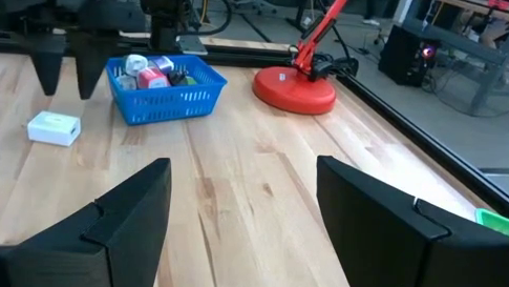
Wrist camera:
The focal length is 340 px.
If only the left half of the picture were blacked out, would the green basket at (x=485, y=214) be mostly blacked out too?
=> No.
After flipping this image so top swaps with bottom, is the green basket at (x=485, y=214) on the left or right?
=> Right.
